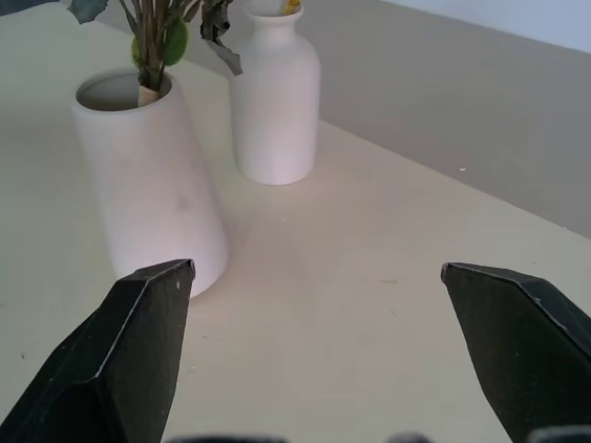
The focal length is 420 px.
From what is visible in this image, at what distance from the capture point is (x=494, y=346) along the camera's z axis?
8.2 centimetres

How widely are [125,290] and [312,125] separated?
304 mm

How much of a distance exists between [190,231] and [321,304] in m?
0.102

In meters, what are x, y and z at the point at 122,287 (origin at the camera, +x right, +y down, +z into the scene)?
(-0.031, 0.012, 0.074)

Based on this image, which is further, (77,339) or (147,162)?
(147,162)

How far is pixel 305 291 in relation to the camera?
29.2 centimetres

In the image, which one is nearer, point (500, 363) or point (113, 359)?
point (113, 359)

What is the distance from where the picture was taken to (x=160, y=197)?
0.739 ft

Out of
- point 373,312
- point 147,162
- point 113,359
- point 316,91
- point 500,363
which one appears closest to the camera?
point 113,359

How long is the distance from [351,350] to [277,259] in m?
0.089

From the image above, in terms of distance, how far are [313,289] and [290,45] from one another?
7.04 inches

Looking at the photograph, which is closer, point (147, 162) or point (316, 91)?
point (147, 162)

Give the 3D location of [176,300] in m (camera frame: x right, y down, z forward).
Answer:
(-0.026, 0.017, 0.089)

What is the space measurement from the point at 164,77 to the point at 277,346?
17.1 cm

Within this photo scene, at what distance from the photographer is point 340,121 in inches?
17.99

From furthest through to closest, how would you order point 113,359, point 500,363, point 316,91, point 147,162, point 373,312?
point 316,91, point 373,312, point 147,162, point 500,363, point 113,359

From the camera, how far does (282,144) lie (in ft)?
1.146

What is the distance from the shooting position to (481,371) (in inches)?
3.41

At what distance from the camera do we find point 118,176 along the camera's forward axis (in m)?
0.213

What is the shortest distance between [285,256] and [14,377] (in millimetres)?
189

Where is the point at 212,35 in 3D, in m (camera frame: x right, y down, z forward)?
(-0.046, -0.102, 0.229)

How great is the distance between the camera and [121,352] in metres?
0.061

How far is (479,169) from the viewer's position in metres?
0.404
